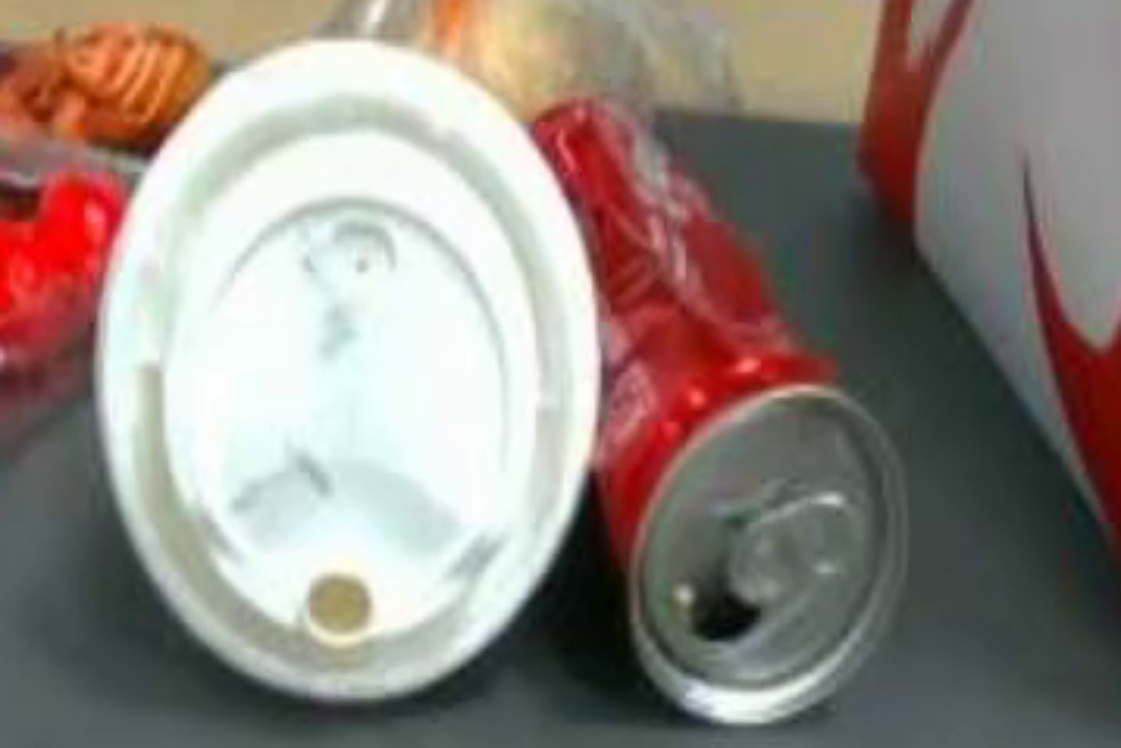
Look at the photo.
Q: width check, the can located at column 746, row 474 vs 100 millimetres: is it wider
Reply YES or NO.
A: NO
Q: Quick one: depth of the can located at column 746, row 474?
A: 10.7 inches
